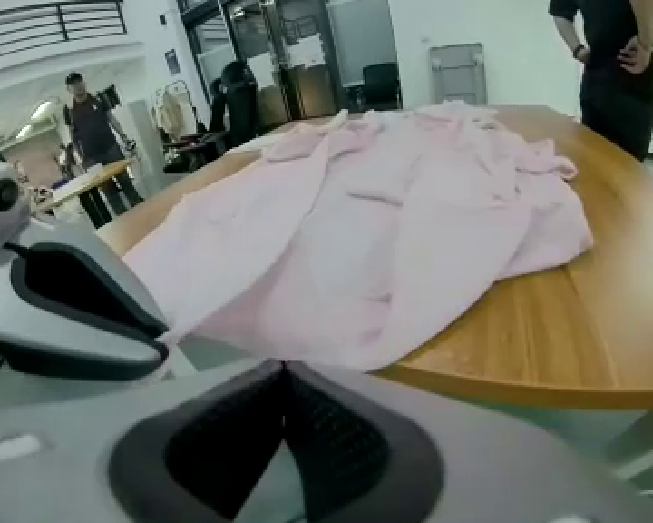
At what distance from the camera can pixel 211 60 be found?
3.902 m

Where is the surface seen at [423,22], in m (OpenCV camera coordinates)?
(1.293, -2.837, 2.563)

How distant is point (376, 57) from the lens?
3252 millimetres

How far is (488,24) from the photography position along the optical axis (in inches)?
91.40

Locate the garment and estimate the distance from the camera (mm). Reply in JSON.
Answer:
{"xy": [376, 217], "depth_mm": 305}

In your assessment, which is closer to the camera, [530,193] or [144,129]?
[530,193]

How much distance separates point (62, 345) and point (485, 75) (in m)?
3.998

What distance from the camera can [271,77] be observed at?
3.843 meters

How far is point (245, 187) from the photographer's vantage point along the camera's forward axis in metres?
0.426

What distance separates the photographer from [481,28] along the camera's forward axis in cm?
238.1

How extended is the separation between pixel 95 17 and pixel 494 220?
6.675 metres

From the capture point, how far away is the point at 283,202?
1.187 ft

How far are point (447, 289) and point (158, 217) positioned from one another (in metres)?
0.477

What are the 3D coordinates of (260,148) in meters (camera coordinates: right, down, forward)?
(-0.189, -0.329, 0.733)

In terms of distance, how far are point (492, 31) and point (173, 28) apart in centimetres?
502.3

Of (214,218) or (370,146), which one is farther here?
(370,146)

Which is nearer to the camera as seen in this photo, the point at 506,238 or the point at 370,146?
the point at 506,238

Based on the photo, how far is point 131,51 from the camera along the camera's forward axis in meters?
3.536
